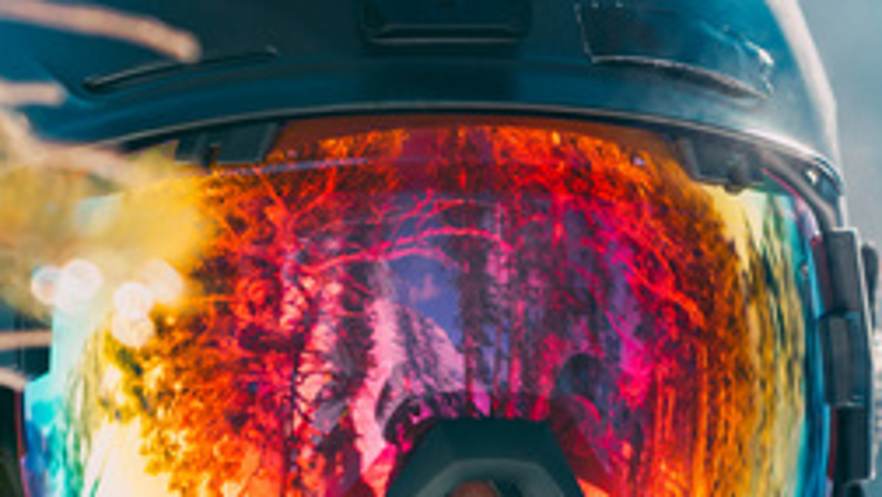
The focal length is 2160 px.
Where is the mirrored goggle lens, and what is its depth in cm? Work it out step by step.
Position in the image: (449, 337)
Edges: (29, 386), (813, 330)
Size in pixels = √((813 - 29)² + (386 - 330)²) = 786 px
True size ≈ 16.5 cm
Depth = focal length × true size / size in pixels = 2160 × 16.5 / 786 = 45.3 cm
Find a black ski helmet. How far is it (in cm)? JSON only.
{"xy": [474, 22], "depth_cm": 47.1}
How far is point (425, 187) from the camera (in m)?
0.453
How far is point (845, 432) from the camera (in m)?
0.509
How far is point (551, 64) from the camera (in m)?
0.473
